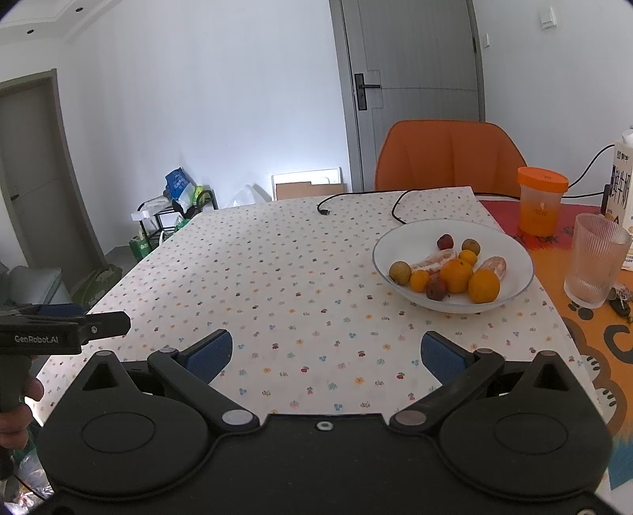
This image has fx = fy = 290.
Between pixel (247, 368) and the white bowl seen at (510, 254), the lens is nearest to pixel (247, 368).
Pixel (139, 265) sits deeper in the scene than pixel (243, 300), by 14 cm.
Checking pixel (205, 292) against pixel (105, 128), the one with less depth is pixel (205, 292).
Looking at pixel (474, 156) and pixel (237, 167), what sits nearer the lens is pixel (474, 156).
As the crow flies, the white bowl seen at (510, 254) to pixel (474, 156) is 56 cm.
